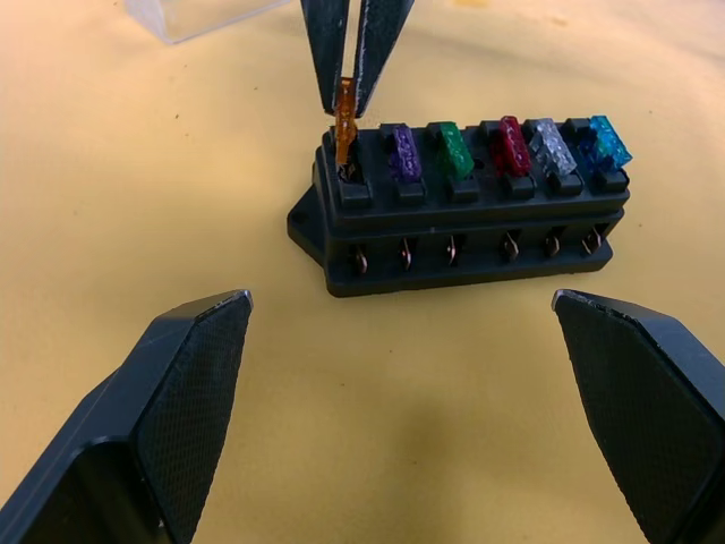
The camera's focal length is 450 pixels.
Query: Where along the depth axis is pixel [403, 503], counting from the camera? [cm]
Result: 10.7cm
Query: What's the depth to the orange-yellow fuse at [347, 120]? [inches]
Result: 4.5in
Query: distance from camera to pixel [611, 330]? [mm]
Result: 79mm
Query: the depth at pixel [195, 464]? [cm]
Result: 7.1cm
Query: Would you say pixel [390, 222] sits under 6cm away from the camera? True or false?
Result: false
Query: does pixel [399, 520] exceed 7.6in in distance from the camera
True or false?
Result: false
